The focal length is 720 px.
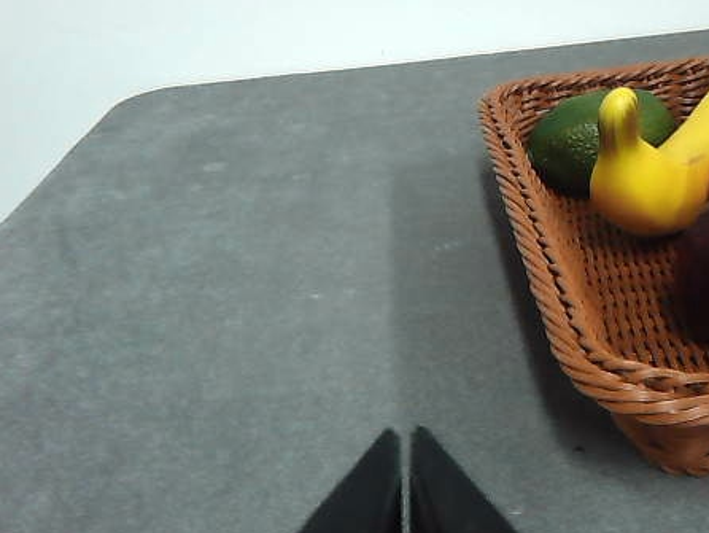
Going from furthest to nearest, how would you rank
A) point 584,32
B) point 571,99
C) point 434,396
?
point 584,32 > point 571,99 > point 434,396

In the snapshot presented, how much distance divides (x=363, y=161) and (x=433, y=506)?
0.442m

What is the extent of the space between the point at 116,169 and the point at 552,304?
0.416 metres

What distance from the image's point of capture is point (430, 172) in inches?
19.32

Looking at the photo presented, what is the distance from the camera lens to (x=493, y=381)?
0.304 meters

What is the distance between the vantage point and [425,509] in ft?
0.311

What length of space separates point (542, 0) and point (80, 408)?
560 millimetres

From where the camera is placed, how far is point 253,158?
0.551 metres

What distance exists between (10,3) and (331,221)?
0.445m

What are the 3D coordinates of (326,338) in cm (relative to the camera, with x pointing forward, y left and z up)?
(34.7, 1.3, -3.4)

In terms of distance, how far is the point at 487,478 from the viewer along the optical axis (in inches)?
10.26

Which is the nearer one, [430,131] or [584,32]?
[430,131]

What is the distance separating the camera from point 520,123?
424 millimetres

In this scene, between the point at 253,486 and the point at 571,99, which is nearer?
the point at 253,486

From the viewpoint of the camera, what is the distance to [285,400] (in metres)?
0.313

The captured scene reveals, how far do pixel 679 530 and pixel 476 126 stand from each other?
0.377 m

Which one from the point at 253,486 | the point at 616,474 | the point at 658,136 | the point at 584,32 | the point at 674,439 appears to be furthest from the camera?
the point at 584,32

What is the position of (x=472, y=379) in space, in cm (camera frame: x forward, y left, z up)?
(30.8, -5.1, -4.9)

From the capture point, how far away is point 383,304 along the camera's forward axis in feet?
1.195

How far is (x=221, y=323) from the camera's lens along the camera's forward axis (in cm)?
37.0

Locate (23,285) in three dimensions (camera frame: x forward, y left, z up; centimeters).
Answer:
(42.9, 18.8, -1.1)

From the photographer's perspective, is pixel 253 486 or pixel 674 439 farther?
pixel 253 486

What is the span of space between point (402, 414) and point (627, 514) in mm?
95
